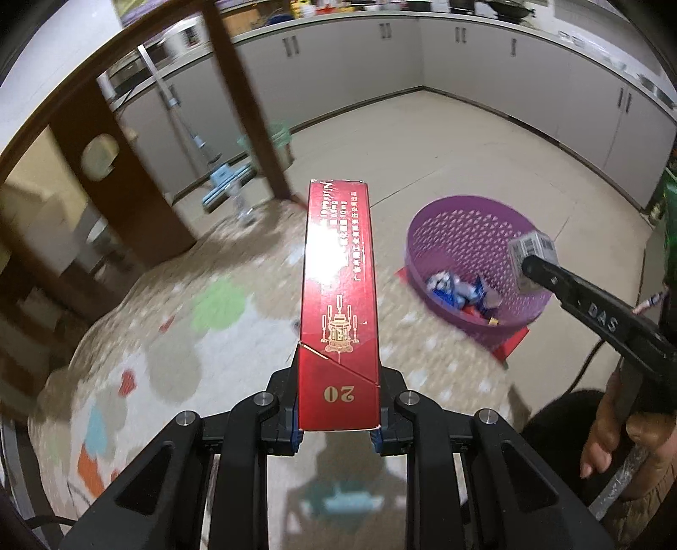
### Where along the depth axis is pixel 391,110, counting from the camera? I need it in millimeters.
Its depth is about 1504 millimetres.

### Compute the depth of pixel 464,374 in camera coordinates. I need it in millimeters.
I'd say 197 millimetres.

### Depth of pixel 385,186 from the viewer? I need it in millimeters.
I'd estimate 1038 millimetres.

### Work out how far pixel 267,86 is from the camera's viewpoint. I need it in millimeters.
Estimated at 1163 millimetres.

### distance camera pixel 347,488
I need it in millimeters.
Looks like 166 millimetres.

